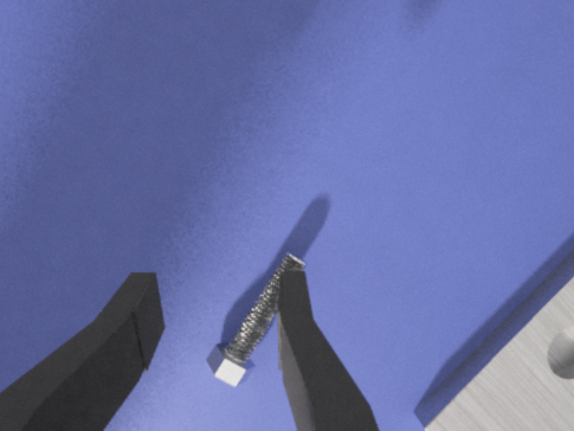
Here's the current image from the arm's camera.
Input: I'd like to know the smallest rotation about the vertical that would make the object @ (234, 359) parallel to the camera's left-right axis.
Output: 58 deg.
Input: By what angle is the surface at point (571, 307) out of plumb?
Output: 90 deg.
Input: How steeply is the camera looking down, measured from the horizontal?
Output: 81 deg.
